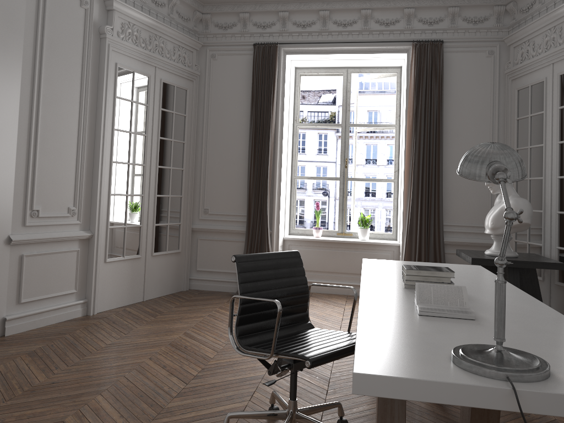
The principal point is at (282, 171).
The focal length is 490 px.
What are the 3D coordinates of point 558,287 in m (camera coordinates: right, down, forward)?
(2.60, 1.08, 4.58)

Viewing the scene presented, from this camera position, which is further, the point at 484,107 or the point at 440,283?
the point at 484,107

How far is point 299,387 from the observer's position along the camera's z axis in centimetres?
314

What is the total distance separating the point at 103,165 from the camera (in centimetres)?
482

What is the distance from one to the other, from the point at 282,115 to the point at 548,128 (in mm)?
2939

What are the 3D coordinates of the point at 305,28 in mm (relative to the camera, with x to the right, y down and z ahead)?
(300, -1796, 6089)

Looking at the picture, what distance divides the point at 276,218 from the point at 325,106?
13.5 feet

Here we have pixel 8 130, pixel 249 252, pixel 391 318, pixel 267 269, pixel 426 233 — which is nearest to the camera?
pixel 391 318

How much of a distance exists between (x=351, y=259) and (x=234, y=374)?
3.15 m

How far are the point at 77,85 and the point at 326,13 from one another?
305 cm

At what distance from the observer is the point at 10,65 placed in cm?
397

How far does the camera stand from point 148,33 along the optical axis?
5.40 metres

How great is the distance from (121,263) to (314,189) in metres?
5.03

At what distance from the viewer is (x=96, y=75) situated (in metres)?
4.81

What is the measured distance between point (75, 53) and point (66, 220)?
1.57 meters

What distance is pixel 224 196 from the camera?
6.18 meters

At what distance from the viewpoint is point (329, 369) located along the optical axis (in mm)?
3483

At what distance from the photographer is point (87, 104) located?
15.4 feet

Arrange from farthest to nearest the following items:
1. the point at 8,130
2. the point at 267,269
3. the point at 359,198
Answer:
1. the point at 359,198
2. the point at 8,130
3. the point at 267,269

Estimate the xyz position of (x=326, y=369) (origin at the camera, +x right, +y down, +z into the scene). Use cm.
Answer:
(32, 141, 348)

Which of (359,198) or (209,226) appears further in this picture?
(359,198)

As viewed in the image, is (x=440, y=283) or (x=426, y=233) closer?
(x=440, y=283)

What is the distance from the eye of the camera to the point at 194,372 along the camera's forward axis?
10.9ft
